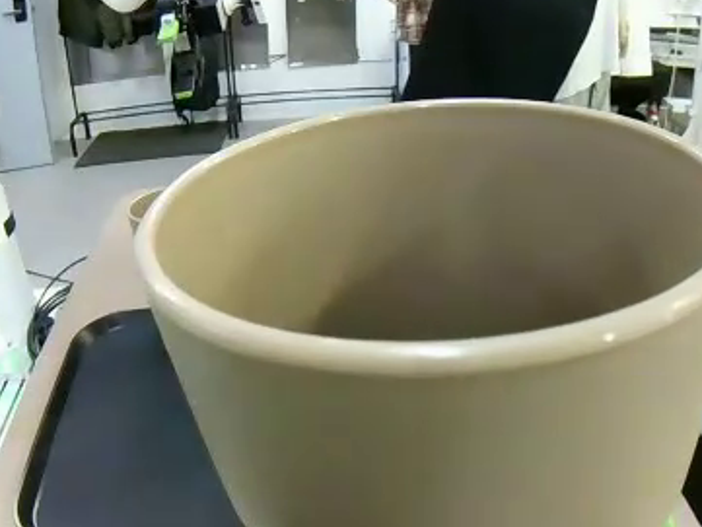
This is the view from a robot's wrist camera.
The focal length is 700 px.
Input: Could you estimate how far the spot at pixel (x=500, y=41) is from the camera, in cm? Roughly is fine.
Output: 176 centimetres
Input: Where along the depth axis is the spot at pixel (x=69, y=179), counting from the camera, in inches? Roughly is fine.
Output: 147 inches
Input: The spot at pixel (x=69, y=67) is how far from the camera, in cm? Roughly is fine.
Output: 403 centimetres
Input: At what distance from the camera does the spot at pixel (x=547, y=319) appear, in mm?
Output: 126 millimetres
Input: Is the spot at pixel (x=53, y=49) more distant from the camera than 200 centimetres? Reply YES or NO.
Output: YES
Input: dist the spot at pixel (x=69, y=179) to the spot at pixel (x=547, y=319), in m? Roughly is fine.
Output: 3.98 metres
